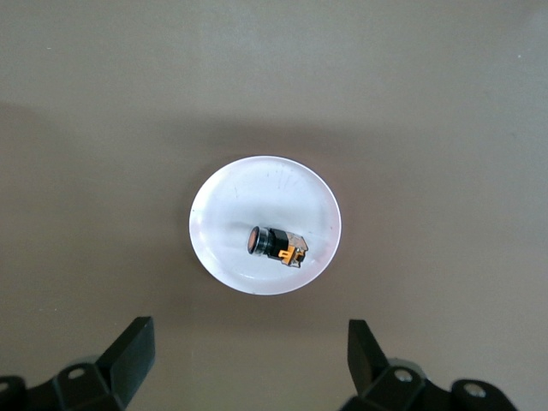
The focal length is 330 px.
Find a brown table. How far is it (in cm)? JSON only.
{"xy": [445, 103], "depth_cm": 37.6}
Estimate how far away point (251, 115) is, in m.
0.378
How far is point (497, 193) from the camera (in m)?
0.414
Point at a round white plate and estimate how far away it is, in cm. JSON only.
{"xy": [264, 224], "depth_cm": 42.2}
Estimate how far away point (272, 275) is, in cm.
44.4
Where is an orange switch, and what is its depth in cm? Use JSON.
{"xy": [276, 244], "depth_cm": 39.2}
